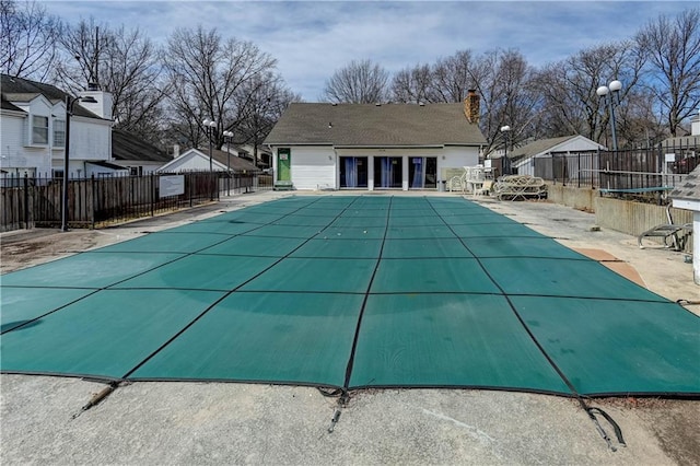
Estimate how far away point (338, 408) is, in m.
3.26
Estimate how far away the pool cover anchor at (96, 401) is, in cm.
342.3
